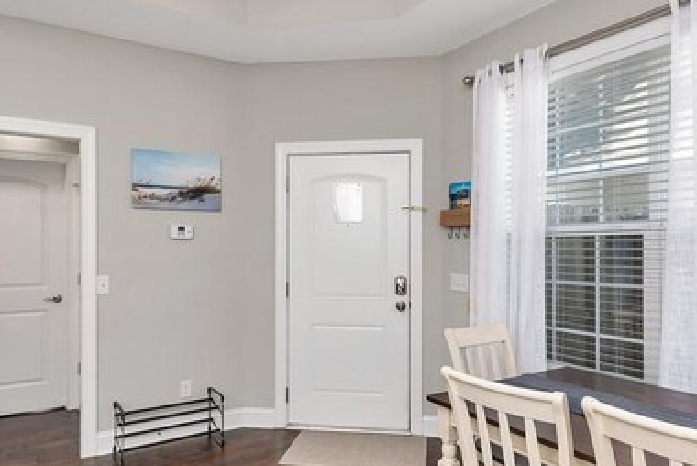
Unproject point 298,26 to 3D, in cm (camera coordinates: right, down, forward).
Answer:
(-30, -121, 338)

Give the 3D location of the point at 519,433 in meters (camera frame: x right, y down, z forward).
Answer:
(0.54, 0.63, 1.63)

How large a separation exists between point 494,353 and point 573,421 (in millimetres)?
831

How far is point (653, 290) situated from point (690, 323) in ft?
0.91

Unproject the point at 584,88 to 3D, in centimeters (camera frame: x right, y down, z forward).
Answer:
(123, -73, 288)

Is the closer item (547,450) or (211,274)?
(547,450)

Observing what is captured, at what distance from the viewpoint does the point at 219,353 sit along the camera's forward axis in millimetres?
3797

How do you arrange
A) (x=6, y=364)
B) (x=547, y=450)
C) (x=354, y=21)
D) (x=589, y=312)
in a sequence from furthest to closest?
(x=6, y=364)
(x=354, y=21)
(x=589, y=312)
(x=547, y=450)

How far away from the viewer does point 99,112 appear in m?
3.48

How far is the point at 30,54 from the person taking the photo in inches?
130

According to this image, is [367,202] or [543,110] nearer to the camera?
[543,110]

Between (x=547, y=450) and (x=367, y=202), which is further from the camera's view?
(x=367, y=202)

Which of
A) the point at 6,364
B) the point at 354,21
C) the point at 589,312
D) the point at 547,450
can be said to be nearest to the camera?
the point at 547,450

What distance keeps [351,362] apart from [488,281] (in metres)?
1.21

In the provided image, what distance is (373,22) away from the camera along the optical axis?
332cm

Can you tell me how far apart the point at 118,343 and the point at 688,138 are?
3289 millimetres

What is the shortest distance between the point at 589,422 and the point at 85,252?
3.07m

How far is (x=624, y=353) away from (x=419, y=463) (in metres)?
1.34

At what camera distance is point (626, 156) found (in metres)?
2.61

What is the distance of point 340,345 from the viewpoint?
3.82m

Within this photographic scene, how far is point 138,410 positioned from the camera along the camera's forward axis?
3440mm

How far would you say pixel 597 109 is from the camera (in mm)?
2792

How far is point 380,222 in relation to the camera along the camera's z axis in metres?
3.84
